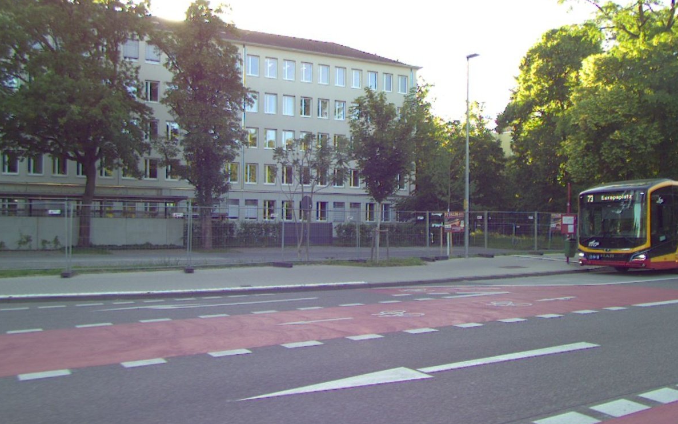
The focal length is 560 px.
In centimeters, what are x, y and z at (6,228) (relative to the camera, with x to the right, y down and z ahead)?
(-2100, 101, 3435)

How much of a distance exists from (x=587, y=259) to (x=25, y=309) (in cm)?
1834

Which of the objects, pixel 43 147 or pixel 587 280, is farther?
pixel 43 147

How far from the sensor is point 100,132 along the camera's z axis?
3690cm

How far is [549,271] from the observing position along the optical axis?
62.4 feet

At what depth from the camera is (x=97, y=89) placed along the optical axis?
30.4 metres

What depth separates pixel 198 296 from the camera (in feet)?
39.8

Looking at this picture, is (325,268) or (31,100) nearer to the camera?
(325,268)

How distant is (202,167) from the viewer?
36.1 meters

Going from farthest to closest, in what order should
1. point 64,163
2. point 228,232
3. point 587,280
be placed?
point 64,163 > point 228,232 > point 587,280

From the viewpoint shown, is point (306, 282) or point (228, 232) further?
point (228, 232)

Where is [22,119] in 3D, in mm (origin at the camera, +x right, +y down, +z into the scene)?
(-18619, -5210, 32100)

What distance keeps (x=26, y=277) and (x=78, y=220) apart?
2305 centimetres

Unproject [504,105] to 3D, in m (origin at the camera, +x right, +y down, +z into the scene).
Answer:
(14.43, -8.99, 50.42)

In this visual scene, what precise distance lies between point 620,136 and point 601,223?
47.9 feet

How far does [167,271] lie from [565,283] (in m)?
11.0

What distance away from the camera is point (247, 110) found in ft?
169

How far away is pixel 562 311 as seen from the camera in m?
9.82

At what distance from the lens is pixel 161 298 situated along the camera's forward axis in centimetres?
1162

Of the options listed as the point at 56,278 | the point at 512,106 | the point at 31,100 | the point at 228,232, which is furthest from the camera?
the point at 512,106

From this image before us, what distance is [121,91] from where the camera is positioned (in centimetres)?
3609

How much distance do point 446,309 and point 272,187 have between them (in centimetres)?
4349

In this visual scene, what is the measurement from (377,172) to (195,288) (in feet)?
31.8
